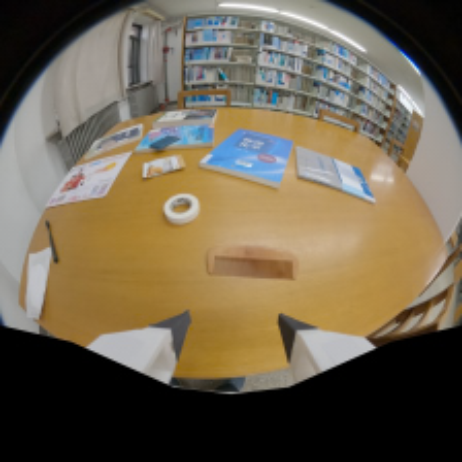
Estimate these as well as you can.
| estimated width of the white tape roll located at (188, 215) | 6.6 cm |
| distance from camera to the white tape roll located at (188, 215) | 30.9 cm |
